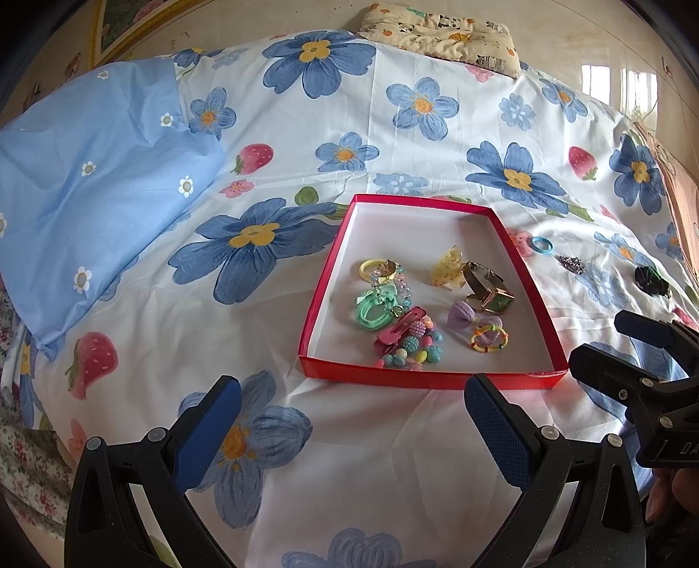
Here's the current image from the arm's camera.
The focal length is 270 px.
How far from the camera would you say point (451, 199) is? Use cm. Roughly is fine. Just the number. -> 46
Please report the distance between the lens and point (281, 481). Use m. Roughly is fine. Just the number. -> 0.15
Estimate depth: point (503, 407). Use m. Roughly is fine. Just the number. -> 0.07
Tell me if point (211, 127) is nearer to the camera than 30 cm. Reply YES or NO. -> NO
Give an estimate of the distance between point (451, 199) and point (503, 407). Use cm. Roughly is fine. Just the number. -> 47
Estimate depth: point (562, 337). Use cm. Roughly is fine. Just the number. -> 21
